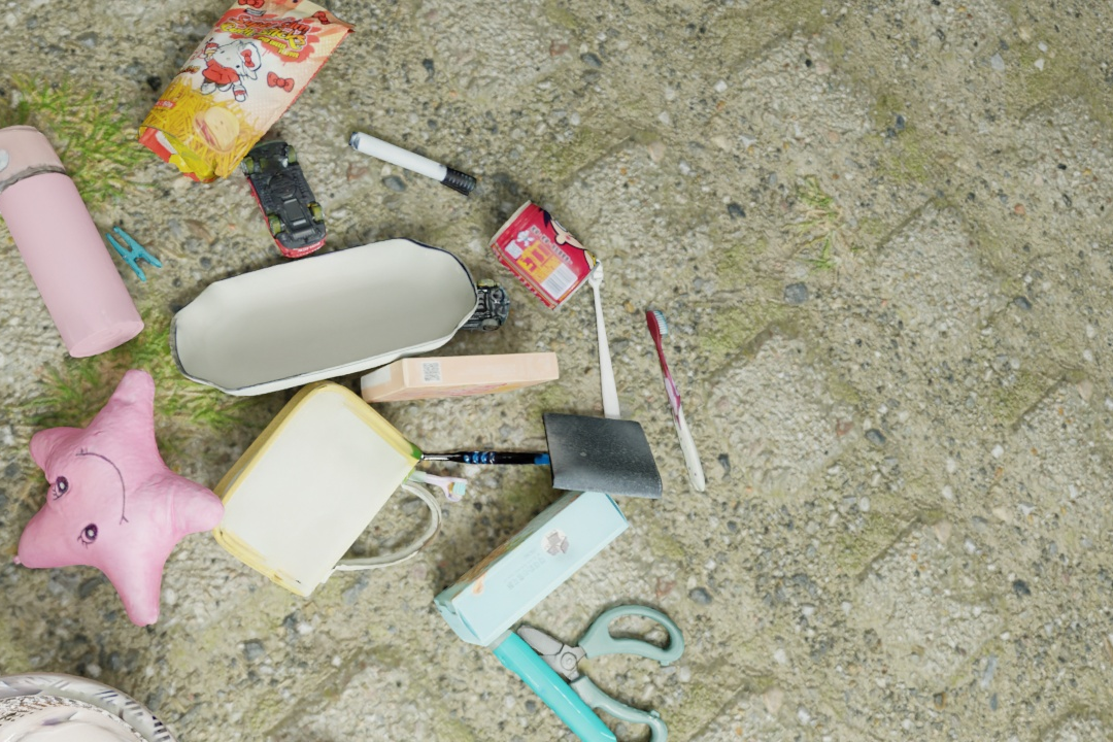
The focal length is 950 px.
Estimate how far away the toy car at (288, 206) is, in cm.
87.3
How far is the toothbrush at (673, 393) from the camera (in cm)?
94.4
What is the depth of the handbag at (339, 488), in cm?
81.6
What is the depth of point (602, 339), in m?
0.93
